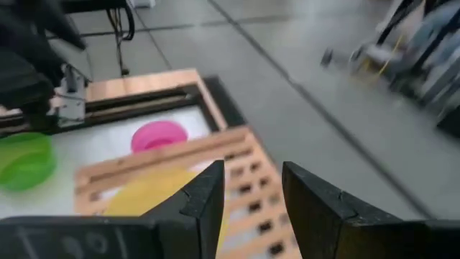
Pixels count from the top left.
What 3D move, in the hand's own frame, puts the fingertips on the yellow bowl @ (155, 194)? left: 9.8 centimeters, down: 10.2 centimeters and forward: 12.2 centimeters
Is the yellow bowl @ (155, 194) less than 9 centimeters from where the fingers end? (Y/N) N
